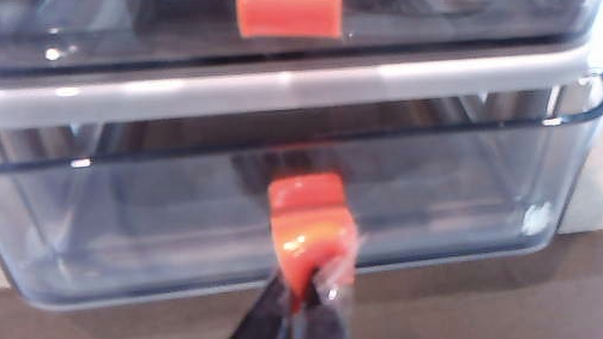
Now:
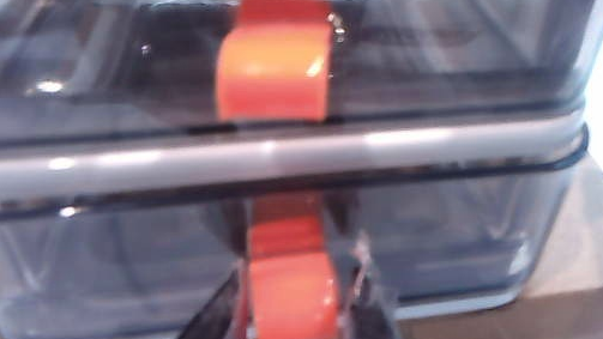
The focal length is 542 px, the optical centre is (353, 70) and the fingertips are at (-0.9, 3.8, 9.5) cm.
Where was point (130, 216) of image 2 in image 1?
[151, 165]
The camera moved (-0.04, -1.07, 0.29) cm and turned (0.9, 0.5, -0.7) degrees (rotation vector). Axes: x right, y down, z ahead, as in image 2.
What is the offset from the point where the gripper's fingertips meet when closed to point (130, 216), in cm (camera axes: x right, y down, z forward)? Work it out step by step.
In image 1: (151, 165)
Lens distortion: small
With the camera's turn undone = (151, 165) rotated by (-0.9, -0.5, 0.7) degrees = (144, 172)
Shift in y = 172 - 216 = -44 px
Pixels from centre = 172 - 70 = 102 px
Depth = (focal length · move down - pixels from centre · move ahead) / shift = (542 · (-1.07) - 102 · 0.29) / (-44) = (-579.94 - 29.58) / (-44) = -609.52 / (-44) = 13.9 cm
Right of the camera = (x - centre x) · depth / focal length = (130 - 353) · 13.9 / 542 = -5.7 cm
Down from the camera = (y - centre y) · depth / focal length = (216 - 70) · 13.9 / 542 = 3.7 cm
Offset = (right, down, depth) - fingertips = (-5.7, 3.7, 13.9) - (-0.9, 3.8, 9.5) = (-4.8, -0.1, 4.4) cm
If I closed now, would that point be between the fingertips? no
